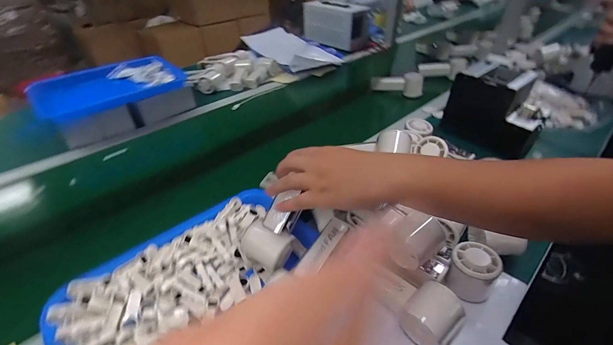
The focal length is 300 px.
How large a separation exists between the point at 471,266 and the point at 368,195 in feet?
0.609

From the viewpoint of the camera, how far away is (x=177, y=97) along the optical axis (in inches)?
31.92

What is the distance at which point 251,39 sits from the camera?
1.289m

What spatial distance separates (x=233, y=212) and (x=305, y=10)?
1115 mm

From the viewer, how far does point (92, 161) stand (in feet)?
2.221

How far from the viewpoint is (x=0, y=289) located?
52.3 cm

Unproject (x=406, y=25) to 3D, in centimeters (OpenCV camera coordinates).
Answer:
(55.5, -81.5, 166.6)

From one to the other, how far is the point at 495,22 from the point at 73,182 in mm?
2626

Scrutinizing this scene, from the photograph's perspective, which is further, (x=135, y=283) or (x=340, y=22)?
(x=340, y=22)

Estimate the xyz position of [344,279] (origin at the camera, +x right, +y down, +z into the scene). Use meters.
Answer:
(0.051, 0.142, 0.399)

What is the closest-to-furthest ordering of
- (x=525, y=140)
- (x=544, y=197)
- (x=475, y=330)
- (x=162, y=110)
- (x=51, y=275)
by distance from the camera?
(x=544, y=197)
(x=475, y=330)
(x=51, y=275)
(x=525, y=140)
(x=162, y=110)

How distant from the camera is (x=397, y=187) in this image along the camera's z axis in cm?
30.0

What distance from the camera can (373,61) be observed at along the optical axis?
1288 mm

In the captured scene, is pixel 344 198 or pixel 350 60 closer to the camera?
pixel 344 198

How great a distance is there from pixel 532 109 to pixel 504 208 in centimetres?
48.7

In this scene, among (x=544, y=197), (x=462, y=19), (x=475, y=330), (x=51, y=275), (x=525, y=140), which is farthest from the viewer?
(x=462, y=19)

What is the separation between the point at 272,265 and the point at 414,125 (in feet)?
1.421

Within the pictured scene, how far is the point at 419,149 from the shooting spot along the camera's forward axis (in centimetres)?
54.4

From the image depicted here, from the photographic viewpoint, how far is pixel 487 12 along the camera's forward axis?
2084mm

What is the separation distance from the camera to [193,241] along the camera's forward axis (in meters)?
0.446

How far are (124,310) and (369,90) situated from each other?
83.7 centimetres

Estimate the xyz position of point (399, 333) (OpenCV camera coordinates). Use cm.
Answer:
(11.4, 19.8, 37.0)
